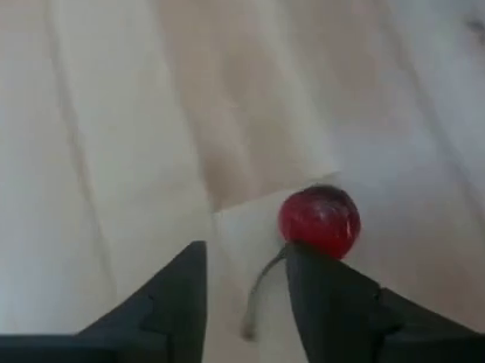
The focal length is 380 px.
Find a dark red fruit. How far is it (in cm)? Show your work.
Position in the image: (318, 215)
Edges: (283, 203), (359, 231)
Size in the image = sqrt((359 - 283)^2 + (231 - 203)^2) = 81 px
Actual size: about 2.2 cm
Distance = focal length * actual size / size in the image = 380 * 2.2 / 81 = 10.3 cm
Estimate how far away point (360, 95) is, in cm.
12.8
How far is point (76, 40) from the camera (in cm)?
15.8
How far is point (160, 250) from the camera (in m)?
0.135
